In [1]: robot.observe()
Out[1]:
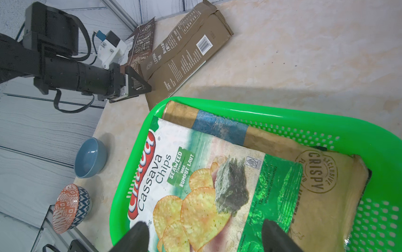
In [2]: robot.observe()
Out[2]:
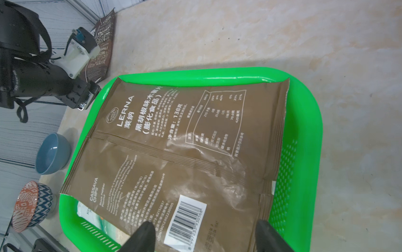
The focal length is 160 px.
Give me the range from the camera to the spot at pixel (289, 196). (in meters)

roughly 0.142 m

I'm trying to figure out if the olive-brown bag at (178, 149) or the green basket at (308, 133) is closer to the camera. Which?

the green basket

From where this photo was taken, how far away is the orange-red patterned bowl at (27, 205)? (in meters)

roughly 0.419 m

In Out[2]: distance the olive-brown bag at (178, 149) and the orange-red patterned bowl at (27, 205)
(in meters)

roughly 0.510 m

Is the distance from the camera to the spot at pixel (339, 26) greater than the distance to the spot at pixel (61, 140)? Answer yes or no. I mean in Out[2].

no

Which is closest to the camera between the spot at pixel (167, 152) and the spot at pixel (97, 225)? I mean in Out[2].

the spot at pixel (167, 152)

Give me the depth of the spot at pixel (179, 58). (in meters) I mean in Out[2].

roughly 0.388 m

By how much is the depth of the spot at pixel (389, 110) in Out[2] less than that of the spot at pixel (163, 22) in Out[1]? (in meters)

0.402 m

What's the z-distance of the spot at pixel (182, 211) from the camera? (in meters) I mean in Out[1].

roughly 0.212 m

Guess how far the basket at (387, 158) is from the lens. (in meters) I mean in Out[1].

roughly 0.146 m

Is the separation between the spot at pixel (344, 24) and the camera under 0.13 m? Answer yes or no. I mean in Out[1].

no

